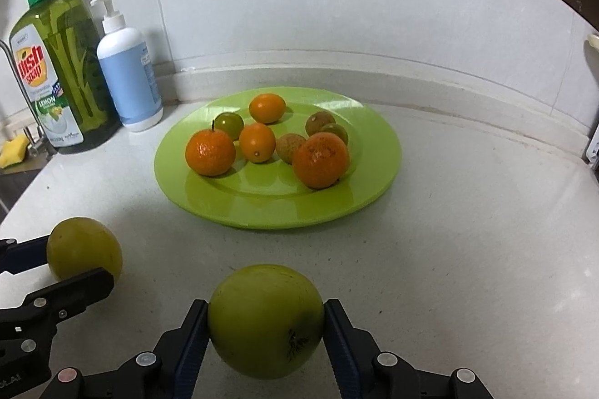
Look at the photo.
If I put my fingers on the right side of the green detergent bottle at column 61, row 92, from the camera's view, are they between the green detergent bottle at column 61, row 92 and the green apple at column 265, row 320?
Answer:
yes
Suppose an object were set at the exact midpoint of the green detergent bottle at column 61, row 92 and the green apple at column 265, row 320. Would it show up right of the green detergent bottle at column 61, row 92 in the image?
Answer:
yes
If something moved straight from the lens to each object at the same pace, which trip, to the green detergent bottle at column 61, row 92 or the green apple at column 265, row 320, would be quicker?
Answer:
the green apple
